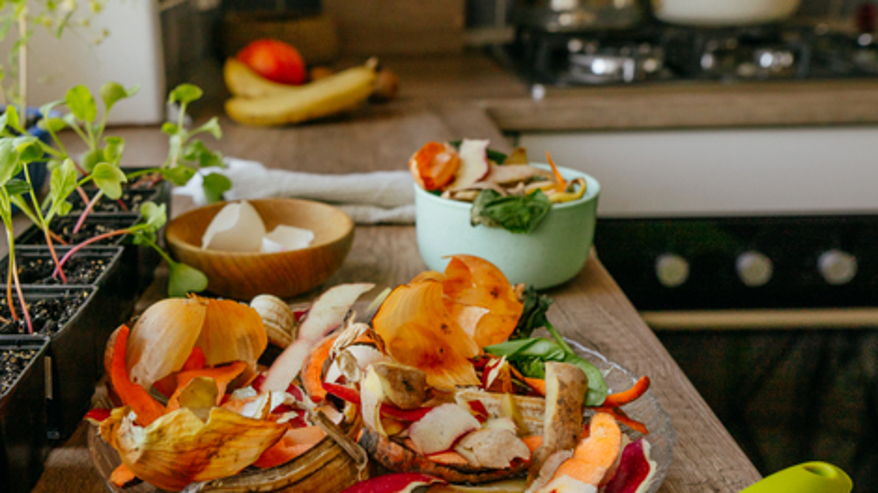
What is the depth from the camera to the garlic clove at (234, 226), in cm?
80.8
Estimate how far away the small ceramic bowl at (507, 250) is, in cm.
79.3
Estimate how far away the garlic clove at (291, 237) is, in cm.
82.7
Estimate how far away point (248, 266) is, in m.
0.78
